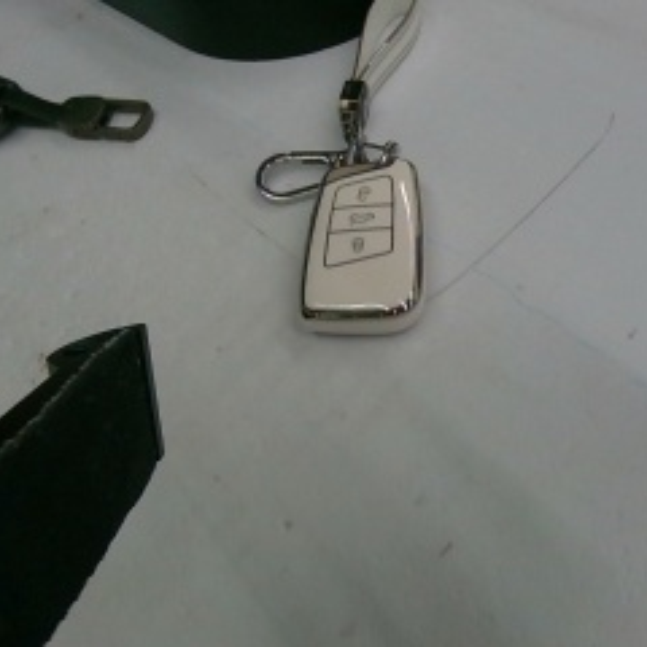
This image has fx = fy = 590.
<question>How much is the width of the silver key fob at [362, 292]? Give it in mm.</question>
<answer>37</answer>
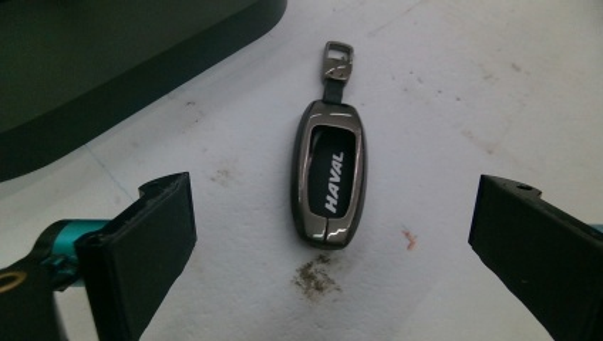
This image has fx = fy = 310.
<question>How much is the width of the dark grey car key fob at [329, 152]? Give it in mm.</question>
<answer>39</answer>
